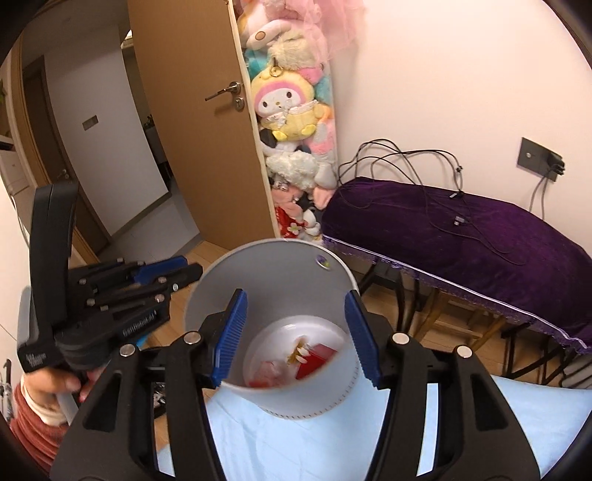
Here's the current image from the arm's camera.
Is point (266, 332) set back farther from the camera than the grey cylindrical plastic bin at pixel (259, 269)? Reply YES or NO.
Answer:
YES
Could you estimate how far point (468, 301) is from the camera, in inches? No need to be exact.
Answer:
roughly 18 in
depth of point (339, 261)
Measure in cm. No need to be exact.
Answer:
roughly 28 cm
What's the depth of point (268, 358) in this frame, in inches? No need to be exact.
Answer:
roughly 17 in
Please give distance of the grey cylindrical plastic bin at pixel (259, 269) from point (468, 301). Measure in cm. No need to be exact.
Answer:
roughly 54 cm
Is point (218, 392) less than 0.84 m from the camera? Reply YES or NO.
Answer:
YES
